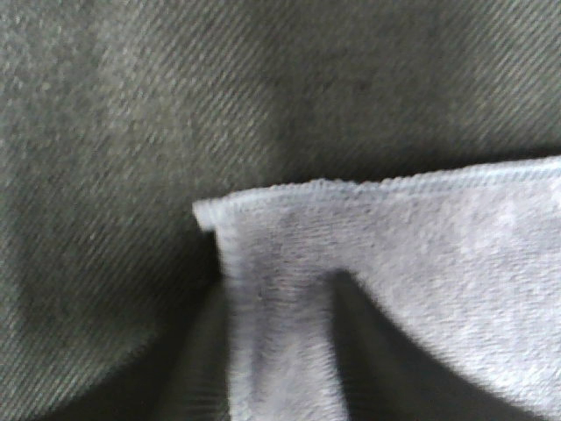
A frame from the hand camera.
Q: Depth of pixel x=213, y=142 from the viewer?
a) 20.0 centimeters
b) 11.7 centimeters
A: b
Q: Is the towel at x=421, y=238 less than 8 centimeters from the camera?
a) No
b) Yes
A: a
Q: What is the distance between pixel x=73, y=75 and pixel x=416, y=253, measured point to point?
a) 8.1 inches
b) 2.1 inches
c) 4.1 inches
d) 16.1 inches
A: c
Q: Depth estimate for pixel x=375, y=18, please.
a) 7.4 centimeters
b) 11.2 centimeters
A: b
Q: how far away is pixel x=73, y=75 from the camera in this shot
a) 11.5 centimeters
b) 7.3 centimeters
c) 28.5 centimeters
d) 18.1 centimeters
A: a
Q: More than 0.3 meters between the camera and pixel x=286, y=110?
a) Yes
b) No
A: b
